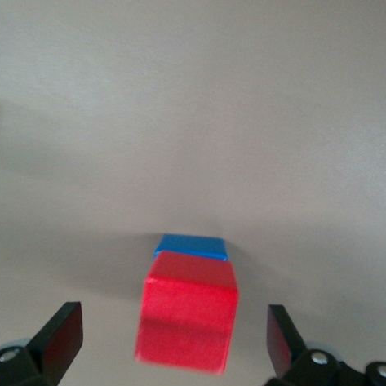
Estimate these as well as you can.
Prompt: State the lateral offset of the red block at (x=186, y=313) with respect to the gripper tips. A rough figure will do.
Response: 4 millimeters right

